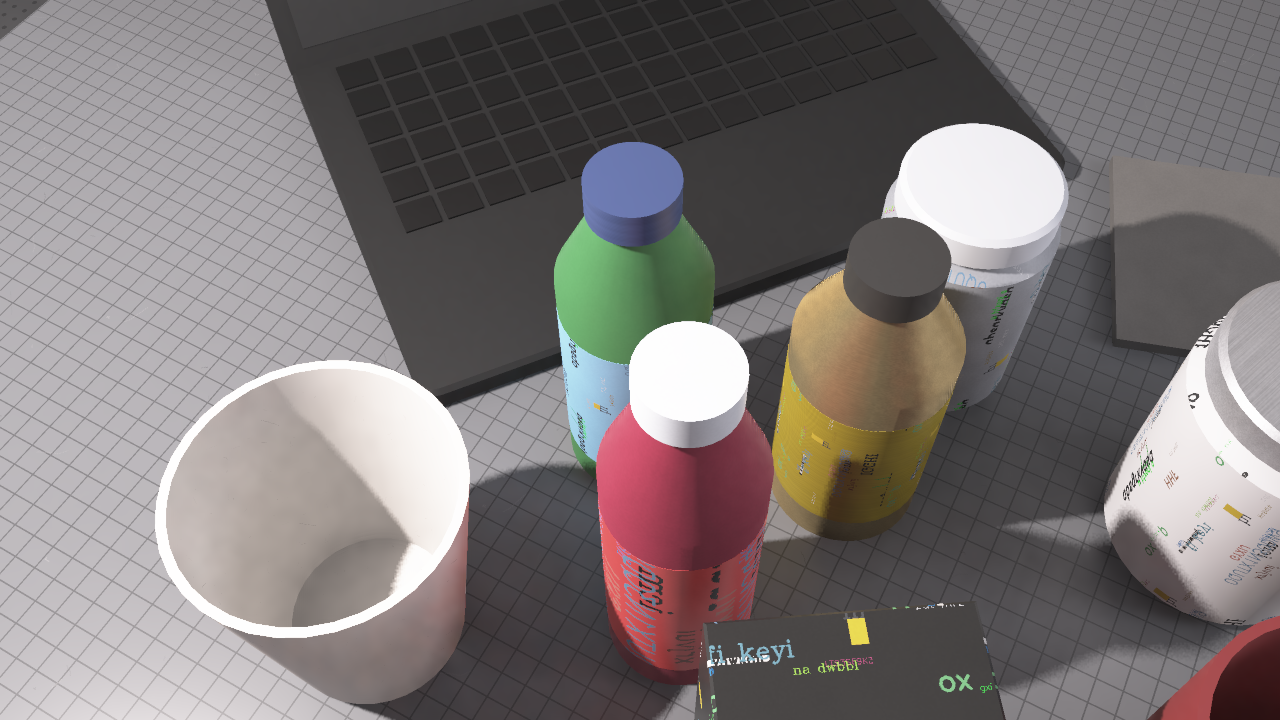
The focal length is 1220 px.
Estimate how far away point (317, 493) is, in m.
0.424
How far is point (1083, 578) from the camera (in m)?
0.445
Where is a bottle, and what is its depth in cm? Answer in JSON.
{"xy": [681, 499], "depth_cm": 32.2}
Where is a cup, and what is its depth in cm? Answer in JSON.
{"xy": [325, 525], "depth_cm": 43.6}
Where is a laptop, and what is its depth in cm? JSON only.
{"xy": [557, 83], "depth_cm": 57.3}
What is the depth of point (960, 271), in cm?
41.2
